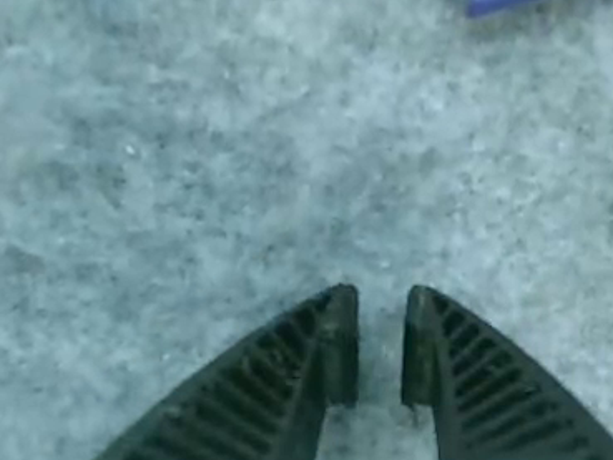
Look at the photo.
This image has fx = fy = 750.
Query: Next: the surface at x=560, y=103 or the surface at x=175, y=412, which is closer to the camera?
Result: The surface at x=175, y=412
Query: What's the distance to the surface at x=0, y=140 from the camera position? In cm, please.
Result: Roughly 13.0 cm
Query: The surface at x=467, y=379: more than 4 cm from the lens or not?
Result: Yep
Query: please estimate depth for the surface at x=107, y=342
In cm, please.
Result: Roughly 12.9 cm
